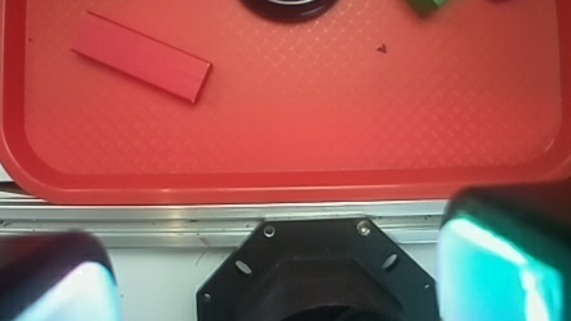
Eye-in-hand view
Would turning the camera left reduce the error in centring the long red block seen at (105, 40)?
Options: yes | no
yes
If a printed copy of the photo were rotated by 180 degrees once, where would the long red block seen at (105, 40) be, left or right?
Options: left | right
right
